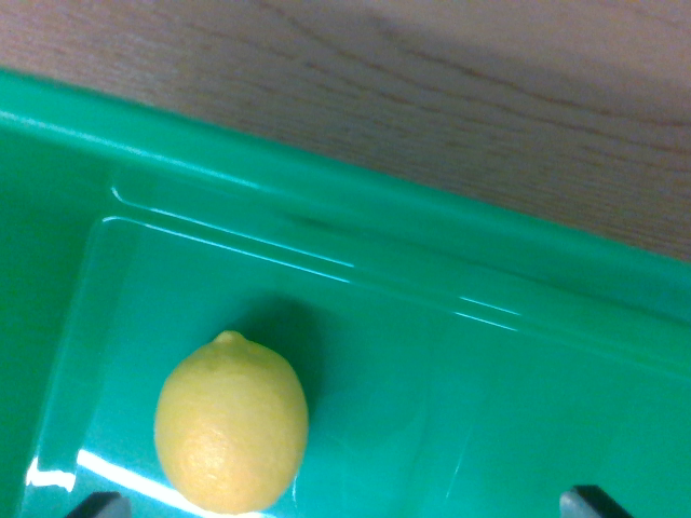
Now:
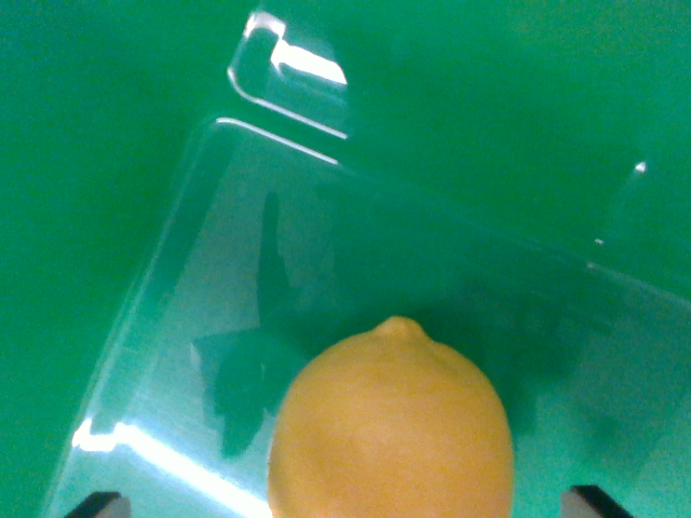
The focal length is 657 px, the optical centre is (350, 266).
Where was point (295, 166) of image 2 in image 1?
[162, 241]
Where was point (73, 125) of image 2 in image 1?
[12, 243]
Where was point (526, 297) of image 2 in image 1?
[320, 307]
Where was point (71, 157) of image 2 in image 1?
[13, 261]
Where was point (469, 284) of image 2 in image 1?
[284, 303]
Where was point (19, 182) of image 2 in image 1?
out of view
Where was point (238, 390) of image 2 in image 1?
[143, 391]
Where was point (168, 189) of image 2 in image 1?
[81, 266]
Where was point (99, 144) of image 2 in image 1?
[29, 249]
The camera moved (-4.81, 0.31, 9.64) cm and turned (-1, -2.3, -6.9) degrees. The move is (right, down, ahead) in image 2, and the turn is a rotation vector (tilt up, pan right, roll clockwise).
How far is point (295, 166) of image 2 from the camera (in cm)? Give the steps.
In image 1: (162, 241)
Lens distortion: small
Corrected for the turn = (162, 241) rotated by (1, 2.3, 6.9) degrees = (195, 209)
Shift in x = 195 - 295 = -100 px
Pixels from centre = 195 - 350 = -155 px
Depth = (focal length * move right - pixels from centre * move ahead) / shift = (657 * (-4.81) - (-155) * 9.64) / (-100) = (-3160.17 - (-1494.2)) / (-100) = -1665.97 / (-100) = 16.7 cm
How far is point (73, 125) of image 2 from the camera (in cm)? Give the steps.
In image 1: (12, 243)
Lens distortion: small
Corrected for the turn = (12, 243) rotated by (1, 2.3, 6.9) degrees = (50, 194)
Shift in y = 194 - 125 = 69 px
Pixels from centre = 194 - 266 = -72 px
Depth = (focal length * move down - pixels from centre * move ahead) / shift = (657 * 0.31 - (-72) * 9.64) / 69 = (203.67 - (-694.08)) / 69 = 897.75 / 69 = 13.0 cm
